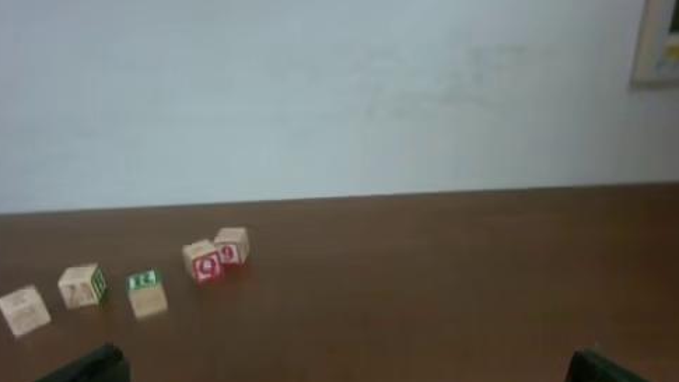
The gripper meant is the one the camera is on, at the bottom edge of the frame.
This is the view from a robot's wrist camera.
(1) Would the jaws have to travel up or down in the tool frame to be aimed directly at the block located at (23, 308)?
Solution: Down
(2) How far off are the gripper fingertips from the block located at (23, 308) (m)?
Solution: Approximately 0.436 meters
